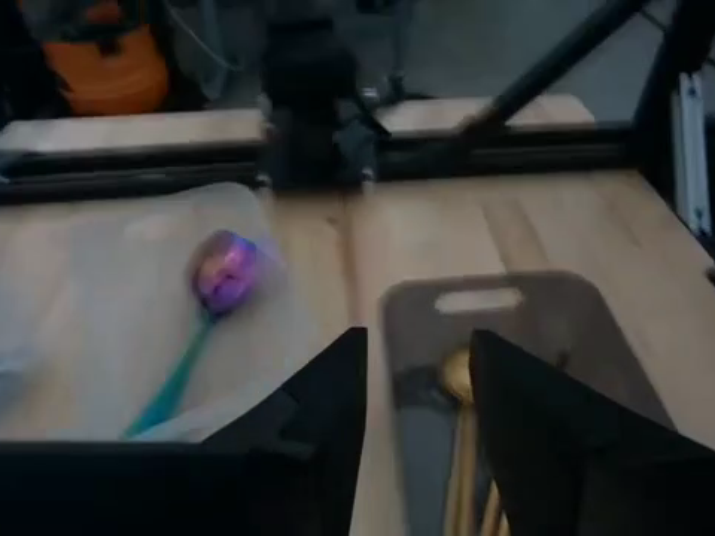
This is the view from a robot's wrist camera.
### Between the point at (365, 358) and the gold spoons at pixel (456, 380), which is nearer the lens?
The point at (365, 358) is closer.

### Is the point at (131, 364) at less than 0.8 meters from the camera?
yes

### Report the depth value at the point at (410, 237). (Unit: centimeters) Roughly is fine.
About 46 centimeters from the camera.

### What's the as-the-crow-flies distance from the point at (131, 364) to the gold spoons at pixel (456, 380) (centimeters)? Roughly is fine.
Best guess: 24 centimeters.

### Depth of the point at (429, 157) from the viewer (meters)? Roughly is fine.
Its depth is about 0.52 meters.

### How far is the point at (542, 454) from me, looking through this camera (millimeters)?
Around 69 millimeters.

